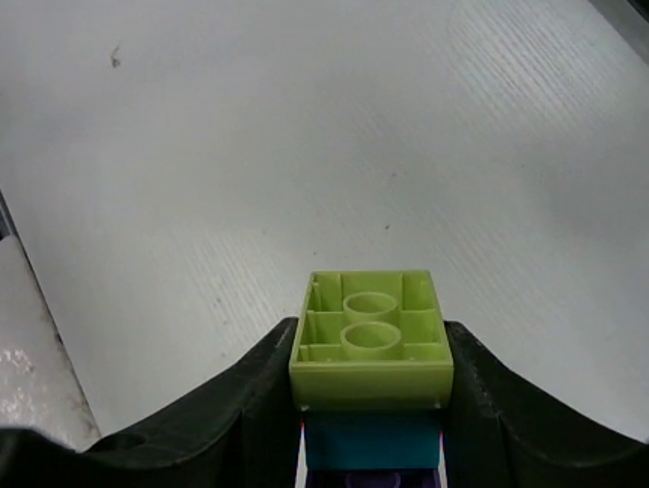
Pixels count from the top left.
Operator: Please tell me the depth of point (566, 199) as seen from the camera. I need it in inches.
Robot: It's roughly 12.6 inches from the lens.
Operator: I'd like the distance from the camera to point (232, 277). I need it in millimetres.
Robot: That's 393 millimetres.
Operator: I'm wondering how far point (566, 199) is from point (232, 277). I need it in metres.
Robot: 0.212 metres
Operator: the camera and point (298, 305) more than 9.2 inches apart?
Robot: Yes.
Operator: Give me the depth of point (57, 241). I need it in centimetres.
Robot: It's about 45.7 centimetres away.
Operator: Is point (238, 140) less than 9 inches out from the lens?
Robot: No.
